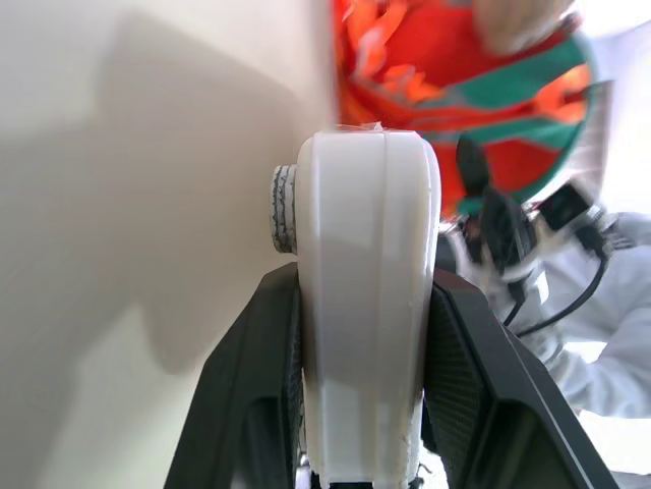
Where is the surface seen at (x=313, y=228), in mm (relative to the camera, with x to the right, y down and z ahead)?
(-2, -3, 74)

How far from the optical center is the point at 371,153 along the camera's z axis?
75mm

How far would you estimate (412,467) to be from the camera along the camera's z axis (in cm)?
9.3

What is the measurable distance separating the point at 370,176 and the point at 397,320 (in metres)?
0.027

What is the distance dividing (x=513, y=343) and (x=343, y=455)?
4.9 cm

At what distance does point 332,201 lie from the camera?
7.4 cm

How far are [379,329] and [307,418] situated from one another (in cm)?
3.1

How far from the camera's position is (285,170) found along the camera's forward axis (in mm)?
90

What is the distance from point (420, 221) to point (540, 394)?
34 mm

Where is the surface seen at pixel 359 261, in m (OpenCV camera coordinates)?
(0.006, 0.003, 0.074)

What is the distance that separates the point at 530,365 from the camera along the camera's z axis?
6.4 centimetres

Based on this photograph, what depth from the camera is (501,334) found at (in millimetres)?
68

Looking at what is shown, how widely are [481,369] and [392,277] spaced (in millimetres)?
22

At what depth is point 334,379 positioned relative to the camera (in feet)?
0.268

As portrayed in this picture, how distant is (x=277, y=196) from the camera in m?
0.088

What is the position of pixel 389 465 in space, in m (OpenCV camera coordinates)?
(0.015, 0.051, 0.092)

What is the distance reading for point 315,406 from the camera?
0.283 ft

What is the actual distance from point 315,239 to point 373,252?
0.036 ft
